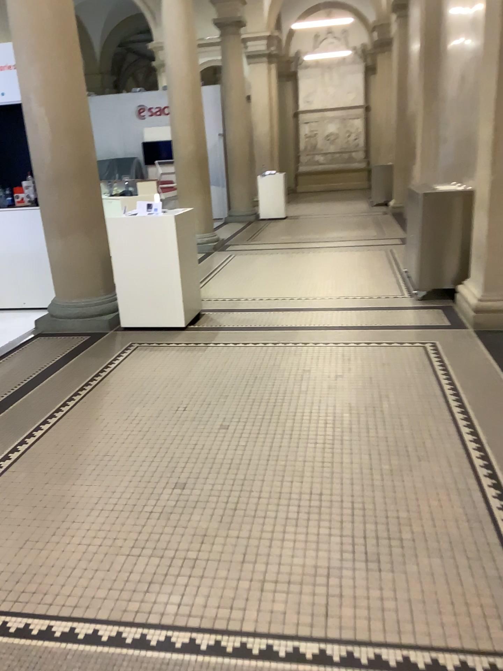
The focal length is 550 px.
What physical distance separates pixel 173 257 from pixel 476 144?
2.62 m

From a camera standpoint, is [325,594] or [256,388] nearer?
[325,594]

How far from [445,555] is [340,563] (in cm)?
38

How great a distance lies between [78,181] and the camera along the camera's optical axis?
4.82 m

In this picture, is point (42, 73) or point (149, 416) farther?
point (42, 73)

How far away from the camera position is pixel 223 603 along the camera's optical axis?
1.85 m

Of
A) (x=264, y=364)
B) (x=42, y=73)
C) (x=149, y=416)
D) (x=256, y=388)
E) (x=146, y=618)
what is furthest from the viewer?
(x=42, y=73)

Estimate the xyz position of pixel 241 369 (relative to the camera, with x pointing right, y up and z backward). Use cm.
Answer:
(-7, -29, -392)

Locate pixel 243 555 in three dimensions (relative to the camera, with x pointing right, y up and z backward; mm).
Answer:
(-25, -849, -2070)

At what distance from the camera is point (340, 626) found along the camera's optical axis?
1.73 meters

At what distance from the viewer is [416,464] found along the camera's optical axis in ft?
8.54

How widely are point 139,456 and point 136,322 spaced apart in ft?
7.42

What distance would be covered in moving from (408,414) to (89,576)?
188 cm

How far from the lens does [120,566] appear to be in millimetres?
2057

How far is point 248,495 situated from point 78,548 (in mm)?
731

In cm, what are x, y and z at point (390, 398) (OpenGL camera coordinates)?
(84, -42, -332)

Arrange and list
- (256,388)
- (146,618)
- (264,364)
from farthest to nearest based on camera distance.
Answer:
(264,364), (256,388), (146,618)

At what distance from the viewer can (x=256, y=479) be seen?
2.57 metres

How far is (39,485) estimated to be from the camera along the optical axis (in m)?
2.62

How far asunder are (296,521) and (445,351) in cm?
225

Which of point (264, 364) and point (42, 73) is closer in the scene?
point (264, 364)

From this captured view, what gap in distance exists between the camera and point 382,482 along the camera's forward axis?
2.48m

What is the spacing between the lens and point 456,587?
6.10 feet
